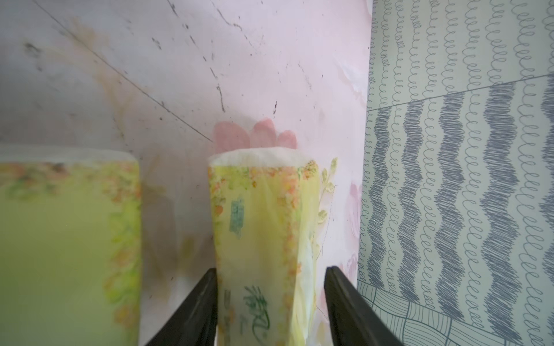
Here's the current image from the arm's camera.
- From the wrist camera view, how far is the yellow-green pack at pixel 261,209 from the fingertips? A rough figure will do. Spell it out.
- Four centimetres.
